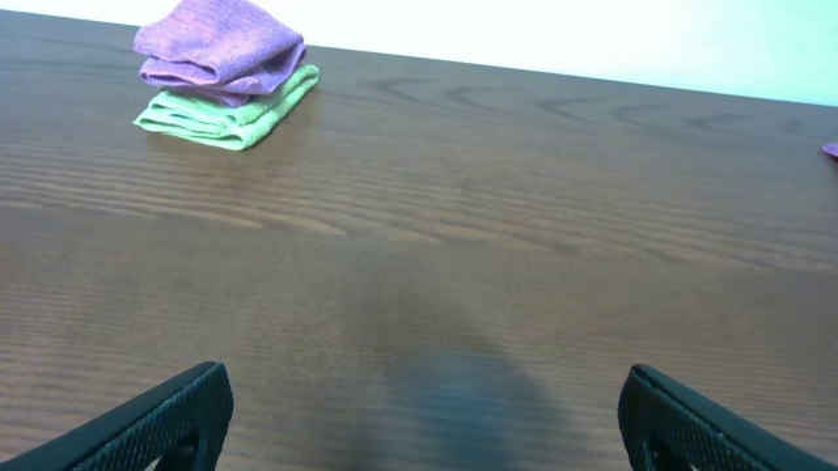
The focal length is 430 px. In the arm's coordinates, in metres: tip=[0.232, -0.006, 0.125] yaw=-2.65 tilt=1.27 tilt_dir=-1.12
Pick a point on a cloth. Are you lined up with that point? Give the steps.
Cloth: at (185, 117)
Going straight down, the gripper lands: below the picture
Error right in the picture ≈ -0.200 m
Error up in the picture ≈ 0.304 m
Picture right, in the arm's axes = (cos(yaw), sin(yaw)) = (cos(-2.65), sin(-2.65)) = (-0.882, -0.472)
Picture up, in the arm's axes = (-sin(yaw), cos(yaw)) = (0.472, -0.882)
Move = error right × picture right + error up × picture up = -0.200 × (-0.882, -0.472) + 0.304 × (0.472, -0.882) = (0.320, -0.174) m
New position = tip + move = (0.232, -0.006) + (0.320, -0.174) = (0.552, -0.180) m
Distance to move = √(0.320² + (-0.174)²) = 0.364 m
Lined up (within 0.02 m)? 0.364 ≥ 0.02, so no
